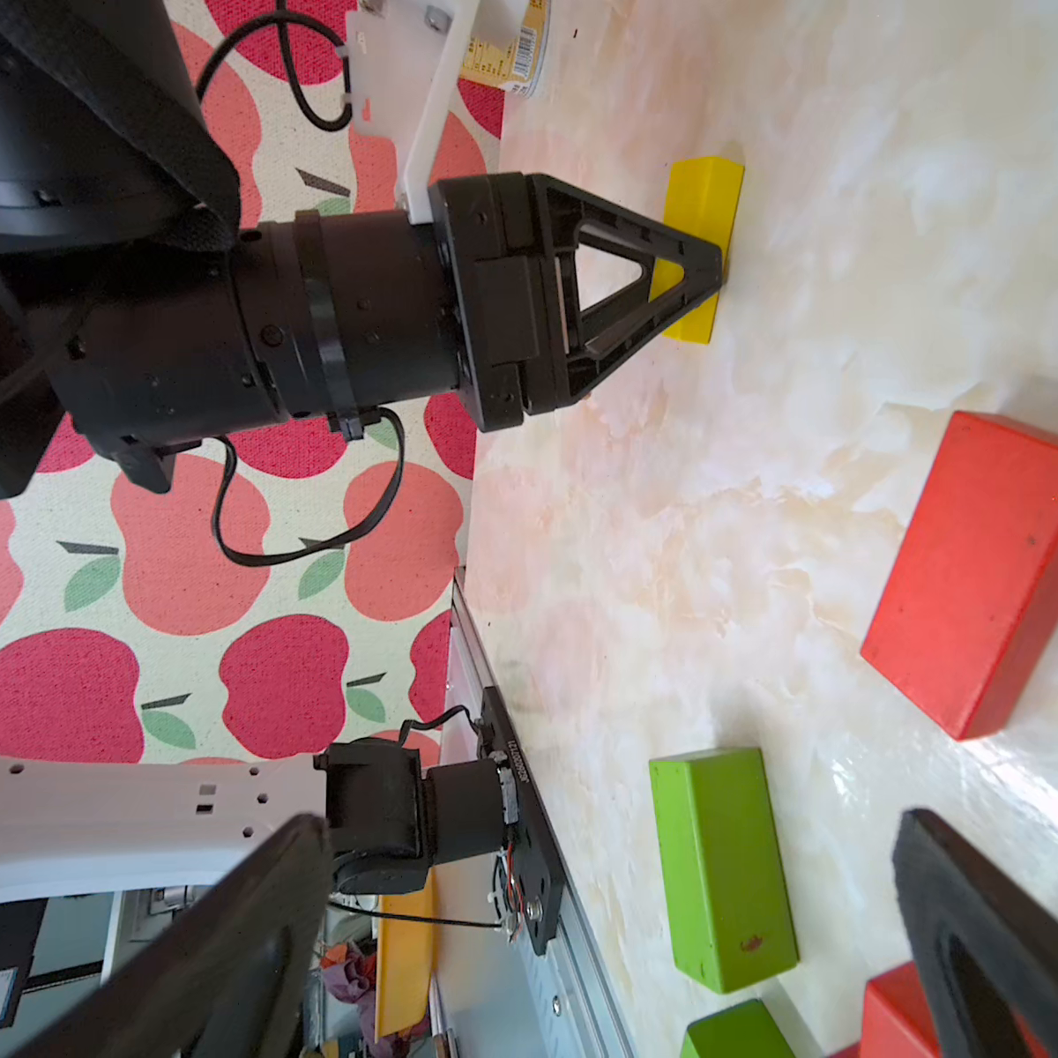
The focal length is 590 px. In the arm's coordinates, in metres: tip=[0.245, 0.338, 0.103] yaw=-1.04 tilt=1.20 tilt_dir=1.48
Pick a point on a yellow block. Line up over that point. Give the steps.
Yellow block: at (704, 192)
Going straight down, the gripper lands at: (982, 771)
Error right in the image ≈ -0.078 m
Error up in the image ≈ 0.171 m
Image right, in the arm's axes = (cos(yaw), sin(yaw)) = (cos(-1.04), sin(-1.04)) = (0.506, -0.862)
Image up, in the arm's axes = (-sin(yaw), cos(yaw)) = (0.862, 0.506)
Move = error right · image right + error up · image up = -0.078 · (0.506, -0.862) + 0.171 · (0.862, 0.506) = (0.108, 0.154) m
New position = tip + move = (0.245, 0.338) + (0.108, 0.154) = (0.353, 0.492) m
Distance to move = √(0.108² + 0.154²) = 0.188 m
Already lined up (within 0.02 m)? 0.188 ≥ 0.02, so no
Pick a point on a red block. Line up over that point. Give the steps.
Red block: at (990, 569)
Going straight down, the gripper lands at: (982, 771)
Error right in the image ≈ 0.015 m
Error up in the image ≈ 0.043 m
Image right, in the arm's axes = (cos(yaw), sin(yaw)) = (cos(-1.04), sin(-1.04)) = (0.506, -0.862)
Image up, in the arm's axes = (-sin(yaw), cos(yaw)) = (0.862, 0.506)
Move = error right · image right + error up · image up = 0.015 · (0.506, -0.862) + 0.043 · (0.862, 0.506) = (0.045, 0.009) m
New position = tip + move = (0.245, 0.338) + (0.045, 0.009) = (0.290, 0.347) m
Distance to move = √(0.045² + 0.009²) = 0.046 m
Already lined up (within 0.02 m)? 0.046 ≥ 0.02, so no
